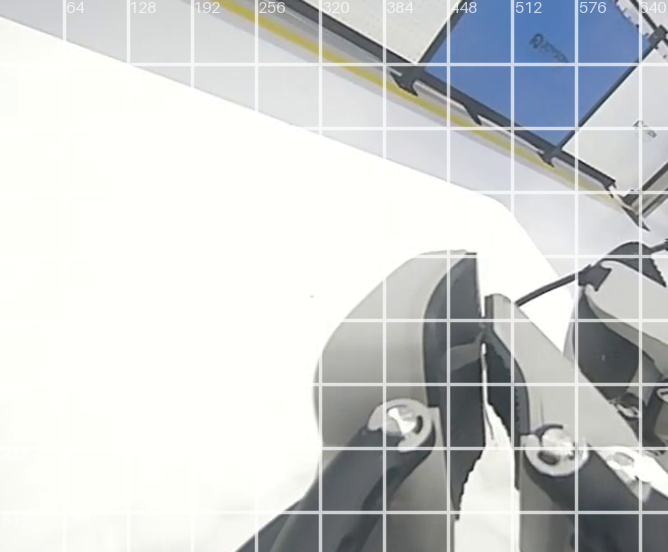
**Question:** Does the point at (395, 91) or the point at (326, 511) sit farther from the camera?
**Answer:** The point at (395, 91).

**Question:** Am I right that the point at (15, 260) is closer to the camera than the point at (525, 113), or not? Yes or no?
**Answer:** Yes.

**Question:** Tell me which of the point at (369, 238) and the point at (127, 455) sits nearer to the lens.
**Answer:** The point at (127, 455).

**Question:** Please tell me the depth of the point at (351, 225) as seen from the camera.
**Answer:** 20.4 inches.

